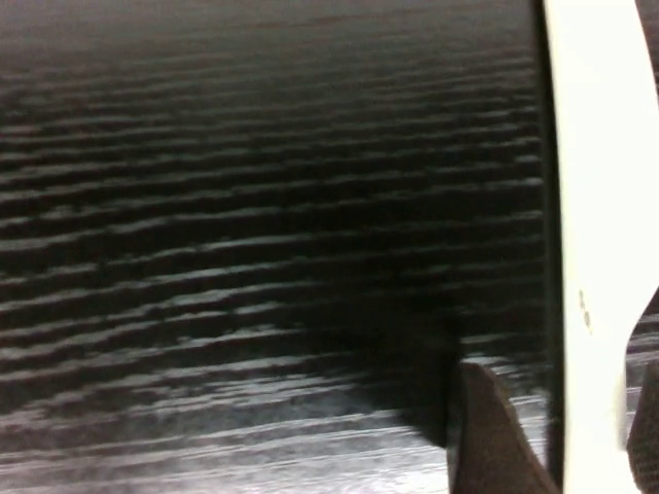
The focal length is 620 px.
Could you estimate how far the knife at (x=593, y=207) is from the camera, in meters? about 0.126 m
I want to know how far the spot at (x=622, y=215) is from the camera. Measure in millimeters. about 126 mm
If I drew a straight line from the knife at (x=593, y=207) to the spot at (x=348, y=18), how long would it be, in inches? about 2.4 in
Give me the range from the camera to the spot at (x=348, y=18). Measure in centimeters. about 11.5 cm
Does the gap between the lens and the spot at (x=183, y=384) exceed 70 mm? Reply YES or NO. YES
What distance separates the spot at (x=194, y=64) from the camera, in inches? about 4.4 in
